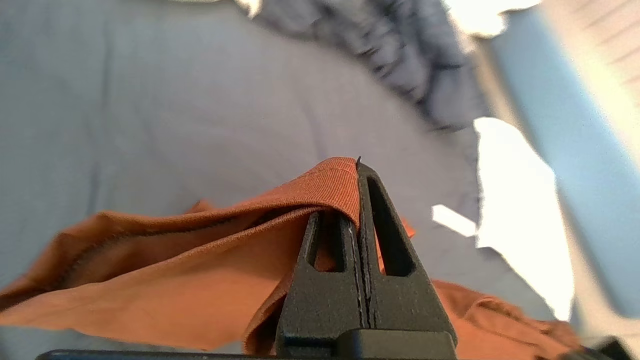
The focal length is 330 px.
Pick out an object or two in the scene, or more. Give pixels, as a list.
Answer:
- garment (150, 280)

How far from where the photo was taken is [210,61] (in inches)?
26.04

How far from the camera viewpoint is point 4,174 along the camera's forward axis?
0.391m

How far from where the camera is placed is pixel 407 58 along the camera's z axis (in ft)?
3.450

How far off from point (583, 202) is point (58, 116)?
1.740 m

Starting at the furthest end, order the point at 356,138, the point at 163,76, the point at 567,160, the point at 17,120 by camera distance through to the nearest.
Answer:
the point at 567,160
the point at 356,138
the point at 163,76
the point at 17,120

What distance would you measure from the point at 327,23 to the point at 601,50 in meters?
1.383

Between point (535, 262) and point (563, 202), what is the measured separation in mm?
497

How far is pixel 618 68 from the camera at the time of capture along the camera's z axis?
4.624ft

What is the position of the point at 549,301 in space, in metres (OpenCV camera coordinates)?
(0.745, 0.386, 1.049)

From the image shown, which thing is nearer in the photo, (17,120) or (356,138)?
(17,120)

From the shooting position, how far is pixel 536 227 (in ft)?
3.914

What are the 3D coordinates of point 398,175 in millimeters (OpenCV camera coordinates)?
(220, -23, 923)

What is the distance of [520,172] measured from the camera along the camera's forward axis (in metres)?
1.325

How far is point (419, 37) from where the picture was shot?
106.0 cm

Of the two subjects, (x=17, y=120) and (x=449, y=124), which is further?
(x=449, y=124)

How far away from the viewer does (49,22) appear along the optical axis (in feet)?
1.625

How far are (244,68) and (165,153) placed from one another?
0.938 ft
